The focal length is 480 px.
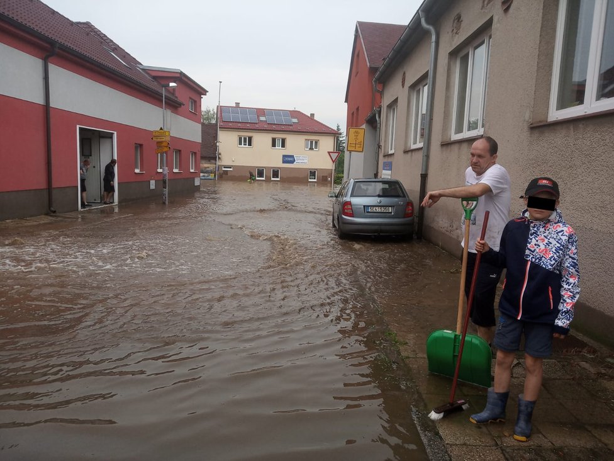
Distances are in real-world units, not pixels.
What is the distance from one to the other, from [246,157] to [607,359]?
4681cm

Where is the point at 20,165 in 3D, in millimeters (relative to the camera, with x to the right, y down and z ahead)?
(-7408, -1683, 12367)

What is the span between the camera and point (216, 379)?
11.6 feet

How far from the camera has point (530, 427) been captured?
273cm

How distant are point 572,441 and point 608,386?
3.01ft

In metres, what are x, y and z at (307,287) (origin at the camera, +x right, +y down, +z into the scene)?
(0.00, 0.76, 6.39)

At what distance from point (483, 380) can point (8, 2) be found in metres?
15.8

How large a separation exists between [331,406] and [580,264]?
2914mm

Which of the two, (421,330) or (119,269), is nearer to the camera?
(421,330)

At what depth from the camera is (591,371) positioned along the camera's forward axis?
3578 millimetres

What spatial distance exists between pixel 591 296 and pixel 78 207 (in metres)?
14.8

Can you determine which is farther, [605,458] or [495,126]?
[495,126]

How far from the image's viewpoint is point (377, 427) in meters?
2.91

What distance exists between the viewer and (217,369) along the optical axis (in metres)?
3.69

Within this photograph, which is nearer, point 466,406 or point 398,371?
point 466,406

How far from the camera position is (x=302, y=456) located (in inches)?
102

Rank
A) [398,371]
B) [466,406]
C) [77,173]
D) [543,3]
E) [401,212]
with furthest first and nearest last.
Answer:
[77,173], [401,212], [543,3], [398,371], [466,406]

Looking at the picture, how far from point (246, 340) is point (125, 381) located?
1174 millimetres

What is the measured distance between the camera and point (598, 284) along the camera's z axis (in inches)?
168

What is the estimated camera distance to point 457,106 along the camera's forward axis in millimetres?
9164

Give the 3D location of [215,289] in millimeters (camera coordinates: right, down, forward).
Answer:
(-1172, 753, 6125)

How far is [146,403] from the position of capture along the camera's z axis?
314cm

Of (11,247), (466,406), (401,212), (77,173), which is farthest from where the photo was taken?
(77,173)
